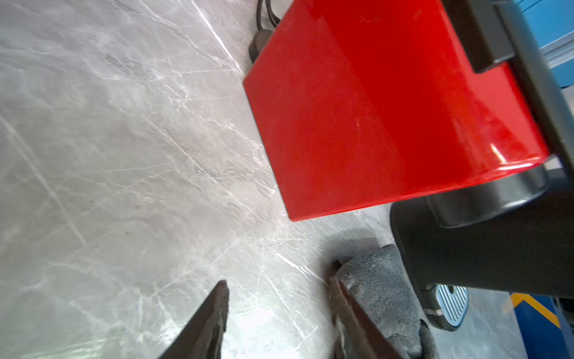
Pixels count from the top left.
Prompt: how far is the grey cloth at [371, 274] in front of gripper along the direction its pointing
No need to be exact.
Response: 0.09m

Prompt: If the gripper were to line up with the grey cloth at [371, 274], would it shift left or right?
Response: right

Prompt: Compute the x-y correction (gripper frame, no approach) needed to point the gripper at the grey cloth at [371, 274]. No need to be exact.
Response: right by 0.10m / down by 0.10m

